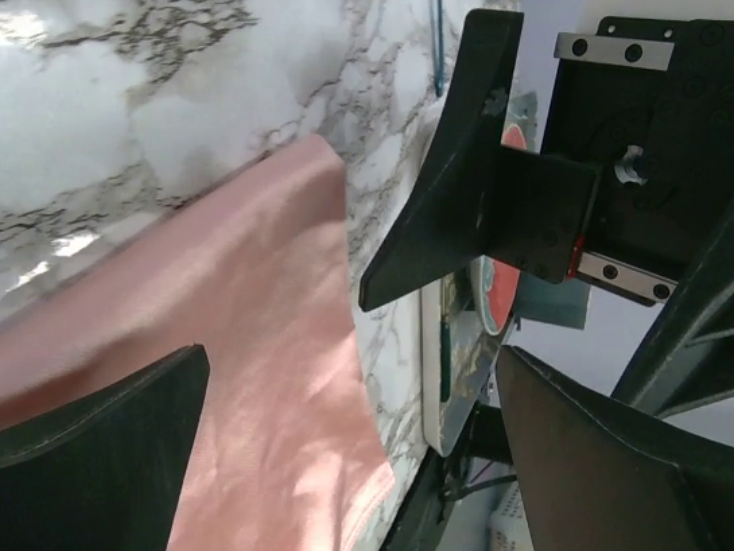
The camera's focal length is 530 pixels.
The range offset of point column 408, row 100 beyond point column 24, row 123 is 0.227 metres.
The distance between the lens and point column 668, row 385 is 0.143 metres.
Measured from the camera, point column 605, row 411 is 0.092 metres away.
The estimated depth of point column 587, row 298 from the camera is 0.675 metres.
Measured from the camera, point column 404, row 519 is 0.457 metres away.
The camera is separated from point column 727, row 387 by 0.156 metres.
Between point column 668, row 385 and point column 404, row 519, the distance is 0.367 metres.
